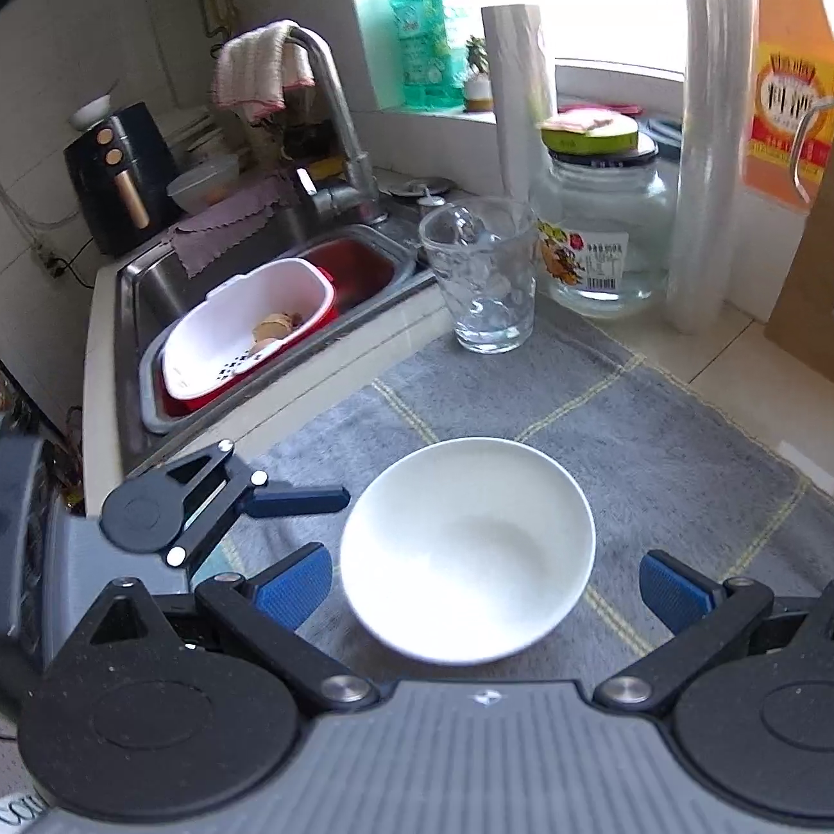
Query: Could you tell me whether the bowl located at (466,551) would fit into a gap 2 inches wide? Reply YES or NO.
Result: NO
